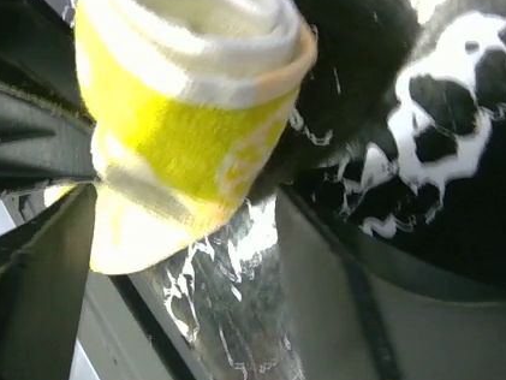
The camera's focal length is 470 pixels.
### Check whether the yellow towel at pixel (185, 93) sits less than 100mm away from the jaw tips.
yes

